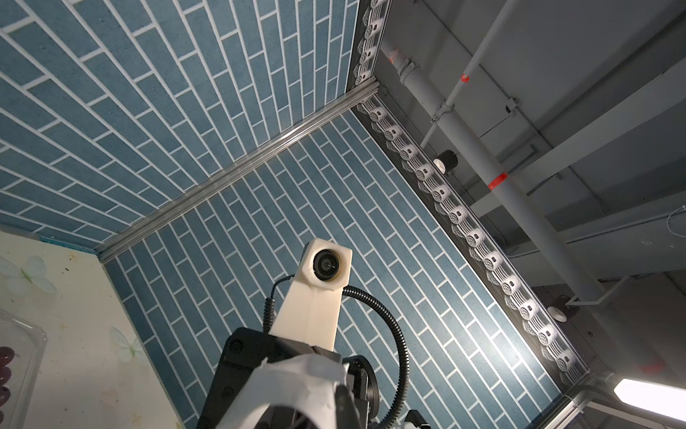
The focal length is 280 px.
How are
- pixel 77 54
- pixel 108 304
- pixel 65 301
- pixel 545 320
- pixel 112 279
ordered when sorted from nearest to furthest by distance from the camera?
1. pixel 77 54
2. pixel 65 301
3. pixel 108 304
4. pixel 112 279
5. pixel 545 320

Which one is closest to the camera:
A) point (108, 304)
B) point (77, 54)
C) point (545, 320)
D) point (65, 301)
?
point (77, 54)

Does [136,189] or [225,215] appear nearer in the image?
[136,189]

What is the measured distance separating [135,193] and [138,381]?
15.97 inches

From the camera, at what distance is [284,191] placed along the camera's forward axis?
856 millimetres

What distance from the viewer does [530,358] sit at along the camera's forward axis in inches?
30.89

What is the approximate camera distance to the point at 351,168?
0.904 meters

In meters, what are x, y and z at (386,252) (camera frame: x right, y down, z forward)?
(0.128, 0.110, 0.833)

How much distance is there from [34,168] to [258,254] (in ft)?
1.544

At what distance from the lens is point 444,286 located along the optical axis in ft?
2.693

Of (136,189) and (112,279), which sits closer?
(136,189)

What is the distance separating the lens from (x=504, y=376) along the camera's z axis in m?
0.762

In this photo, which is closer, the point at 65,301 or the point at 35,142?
the point at 35,142

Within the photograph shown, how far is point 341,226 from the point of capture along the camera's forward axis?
843mm

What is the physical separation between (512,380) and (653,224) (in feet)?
6.506

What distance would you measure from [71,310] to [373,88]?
3.168ft

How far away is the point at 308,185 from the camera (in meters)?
0.871

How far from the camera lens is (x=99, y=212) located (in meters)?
0.637

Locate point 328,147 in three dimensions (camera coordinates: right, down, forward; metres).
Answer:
(-0.050, -0.199, 0.918)

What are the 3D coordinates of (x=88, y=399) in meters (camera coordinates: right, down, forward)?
(-0.430, 0.291, 0.433)

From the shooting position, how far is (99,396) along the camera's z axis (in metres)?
0.456

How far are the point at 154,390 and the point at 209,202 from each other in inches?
18.29

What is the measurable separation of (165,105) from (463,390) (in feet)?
3.149
